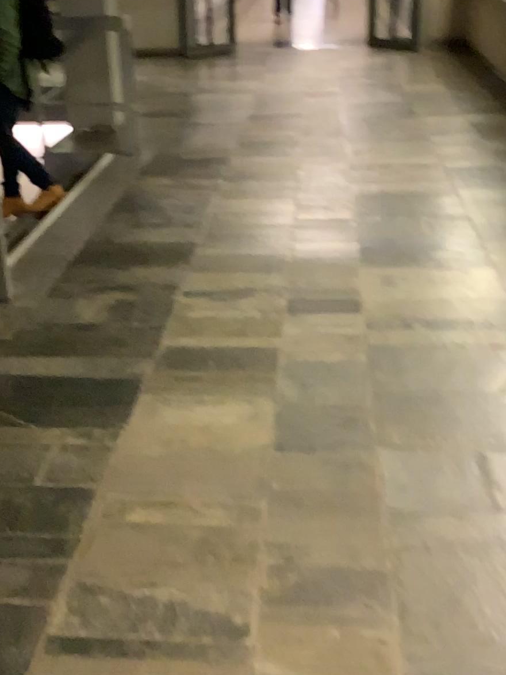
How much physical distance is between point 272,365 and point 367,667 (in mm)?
1442

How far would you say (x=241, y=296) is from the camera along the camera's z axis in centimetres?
378

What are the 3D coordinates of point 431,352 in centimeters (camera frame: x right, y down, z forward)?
(63, 5, 326)

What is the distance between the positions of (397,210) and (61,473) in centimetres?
273

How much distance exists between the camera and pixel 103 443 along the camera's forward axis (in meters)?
2.73

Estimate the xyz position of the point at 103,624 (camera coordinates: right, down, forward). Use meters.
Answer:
(-0.33, 0.63, 2.01)

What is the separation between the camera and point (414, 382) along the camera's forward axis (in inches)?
120

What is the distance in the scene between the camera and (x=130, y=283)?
393cm

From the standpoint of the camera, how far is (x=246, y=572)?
2.16 m

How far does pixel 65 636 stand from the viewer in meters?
1.97

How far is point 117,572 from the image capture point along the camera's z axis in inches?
85.2

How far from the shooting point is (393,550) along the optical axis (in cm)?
224

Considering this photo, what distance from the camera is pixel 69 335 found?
343cm

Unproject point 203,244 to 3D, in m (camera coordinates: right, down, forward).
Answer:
(-0.24, -0.45, 4.41)
